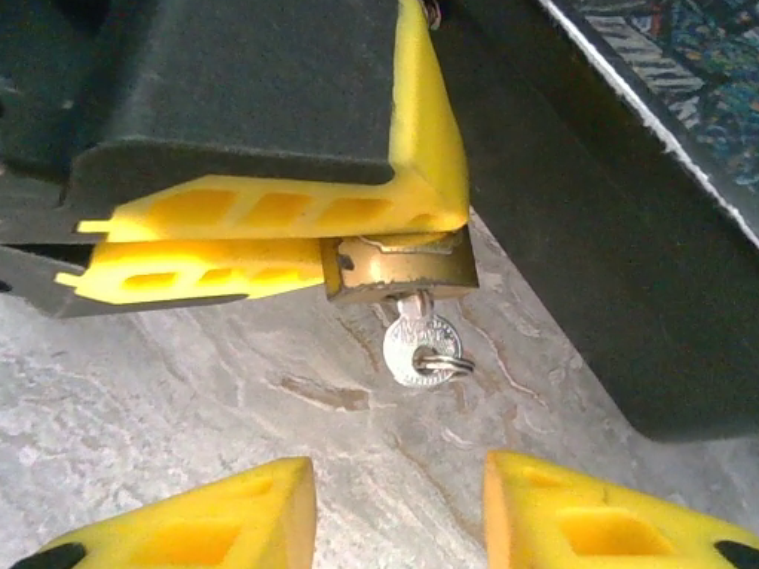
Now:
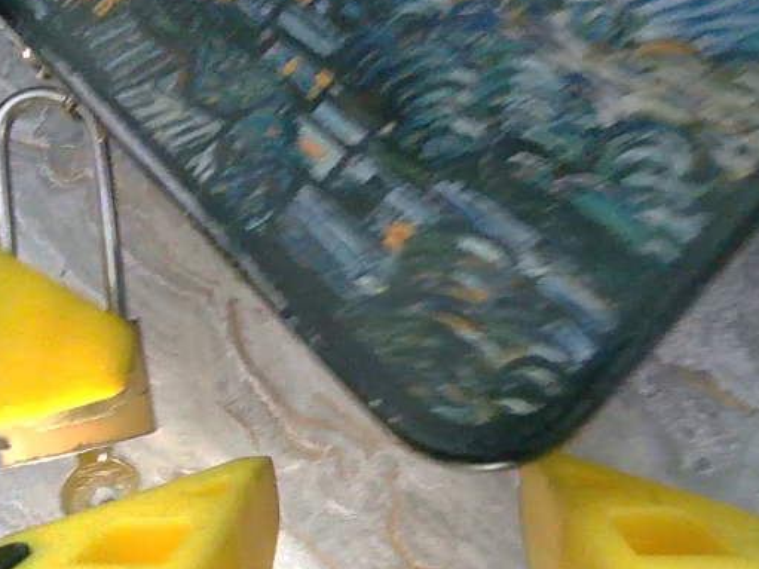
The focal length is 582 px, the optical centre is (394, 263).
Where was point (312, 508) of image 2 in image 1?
[428, 434]
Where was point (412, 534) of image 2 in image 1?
hidden
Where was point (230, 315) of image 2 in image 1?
hidden
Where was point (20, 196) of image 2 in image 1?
hidden
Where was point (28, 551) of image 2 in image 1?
on the gripper
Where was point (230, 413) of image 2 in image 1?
[350, 332]
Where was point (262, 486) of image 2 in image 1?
on the gripper
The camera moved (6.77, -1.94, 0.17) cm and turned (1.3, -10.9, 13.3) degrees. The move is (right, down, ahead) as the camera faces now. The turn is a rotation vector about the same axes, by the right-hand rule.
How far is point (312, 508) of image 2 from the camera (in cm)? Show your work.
Same point in image 1: (428, 434)
Lens distortion: small
With the camera's turn undone = (428, 434) rotated by (-1.3, 10.9, -13.3) degrees = (584, 429)
Parallax in x = 584 − 312 = 272 px
Pixels from centre = 584 − 394 = 190 px
Depth = (focal length × move right − pixels from centre × move ahead) / parallax = (582 × 6.77 − 190 × 0.17) / 272 = (3940.14 − 32.3) / 272 = 3907.84 / 272 = 14.4 cm
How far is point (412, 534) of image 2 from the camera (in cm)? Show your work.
Same point in image 1: hidden, so can't triangulate
Depth ≈ 13.6 cm
